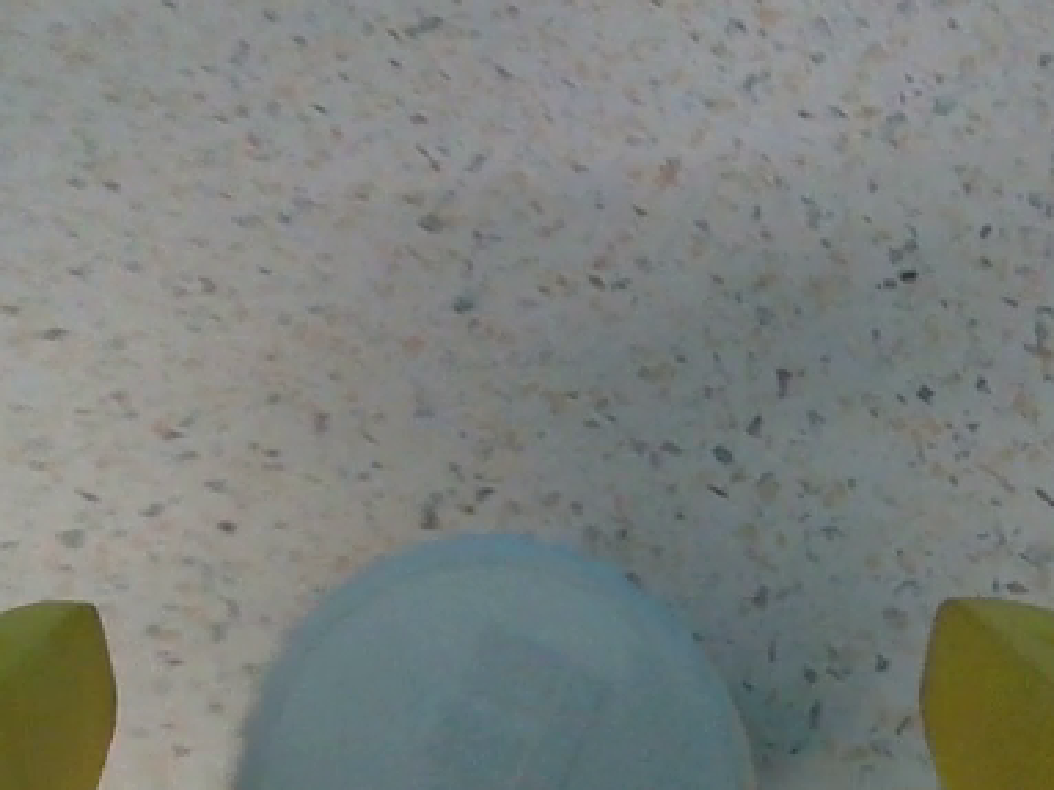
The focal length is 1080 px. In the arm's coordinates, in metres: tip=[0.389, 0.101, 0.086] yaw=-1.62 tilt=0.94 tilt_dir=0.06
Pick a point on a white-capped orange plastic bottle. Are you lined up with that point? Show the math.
White-capped orange plastic bottle: at (491, 728)
Where the gripper would land if it went straight down: (515, 659)
Error right in the picture: about 0.000 m
Error up in the picture: about -0.006 m
Picture right, in the arm's axes = (cos(yaw), sin(yaw)) = (cos(-1.62), sin(-1.62)) = (-0.049, -0.999)
Picture up, in the arm's axes = (-sin(yaw), cos(yaw)) = (0.999, -0.049)
Move = error right * picture right + error up * picture up = 0.000 * (-0.049, -0.999) + (-0.006) * (0.999, -0.049) = (-0.006, 0.000) m
New position = tip + move = (0.389, 0.101) + (-0.006, 0.000) = (0.383, 0.101) m
Distance to move = sqrt((-0.006)^2 + 0.000^2) = 0.006 m
Lined up (within 0.02 m)? 0.006 < 0.02, so yes
